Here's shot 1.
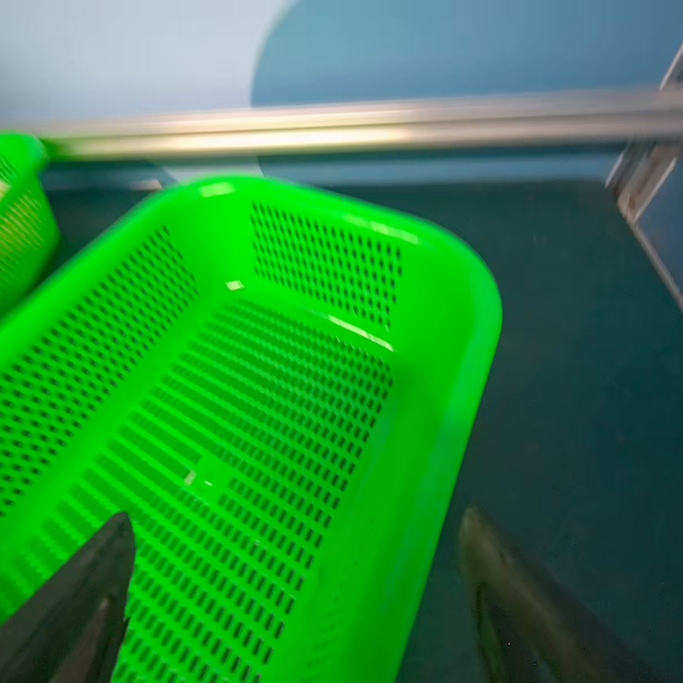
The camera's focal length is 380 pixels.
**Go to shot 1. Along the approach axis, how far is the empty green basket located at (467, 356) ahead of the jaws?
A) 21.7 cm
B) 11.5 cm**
B

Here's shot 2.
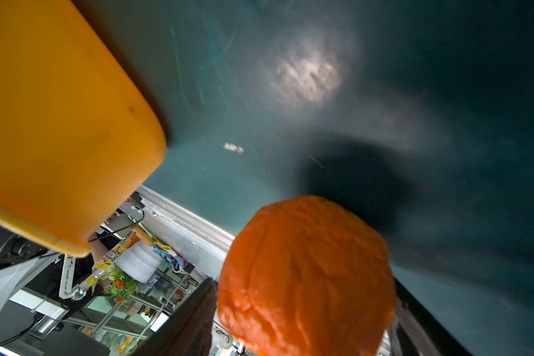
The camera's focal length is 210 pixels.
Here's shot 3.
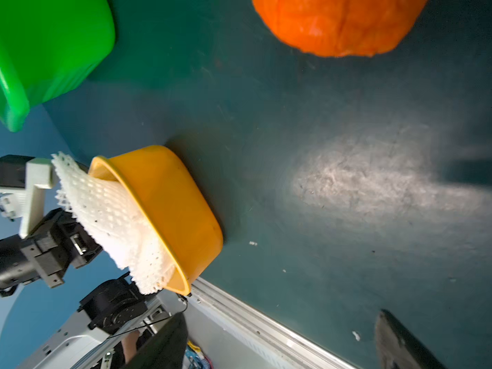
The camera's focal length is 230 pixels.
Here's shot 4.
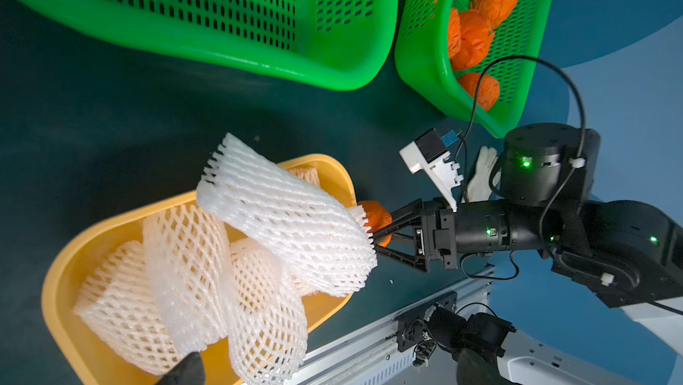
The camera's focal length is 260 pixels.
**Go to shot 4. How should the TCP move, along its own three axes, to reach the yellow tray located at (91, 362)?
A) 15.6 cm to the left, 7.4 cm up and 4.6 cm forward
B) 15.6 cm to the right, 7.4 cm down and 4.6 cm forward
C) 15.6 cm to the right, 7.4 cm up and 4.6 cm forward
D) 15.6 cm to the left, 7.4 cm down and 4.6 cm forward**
D

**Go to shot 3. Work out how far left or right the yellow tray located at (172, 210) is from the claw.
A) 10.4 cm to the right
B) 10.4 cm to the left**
B

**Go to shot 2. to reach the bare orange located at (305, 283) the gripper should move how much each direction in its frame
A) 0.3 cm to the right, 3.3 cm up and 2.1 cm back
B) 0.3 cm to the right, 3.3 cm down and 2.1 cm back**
A

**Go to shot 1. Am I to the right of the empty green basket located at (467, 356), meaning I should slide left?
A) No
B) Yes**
A

